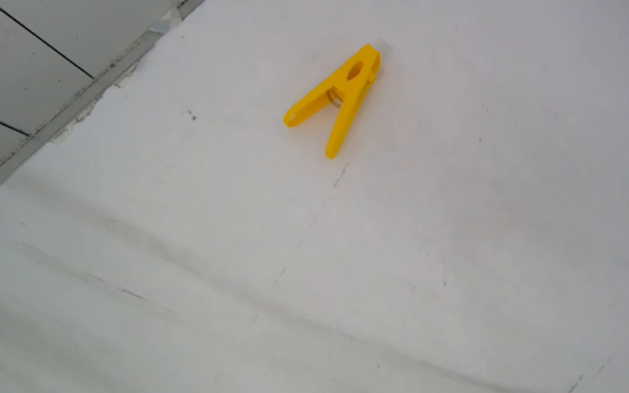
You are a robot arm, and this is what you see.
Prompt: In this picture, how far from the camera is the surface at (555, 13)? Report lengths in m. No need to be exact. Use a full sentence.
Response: From the lens, the surface at (555, 13) is about 0.21 m away.

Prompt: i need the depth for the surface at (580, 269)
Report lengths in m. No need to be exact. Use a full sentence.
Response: The surface at (580, 269) appears at a camera distance of 0.17 m.

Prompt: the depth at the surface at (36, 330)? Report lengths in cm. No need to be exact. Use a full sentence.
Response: The distance from the camera to the surface at (36, 330) is 21 cm.

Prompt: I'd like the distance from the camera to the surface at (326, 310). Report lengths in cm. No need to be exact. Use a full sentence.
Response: The surface at (326, 310) appears at a camera distance of 19 cm.

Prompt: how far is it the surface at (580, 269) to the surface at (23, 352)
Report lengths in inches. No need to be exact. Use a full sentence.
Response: Going straight from the surface at (580, 269) to the surface at (23, 352) covers 10 in.

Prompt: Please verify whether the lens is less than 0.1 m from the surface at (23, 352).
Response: nope

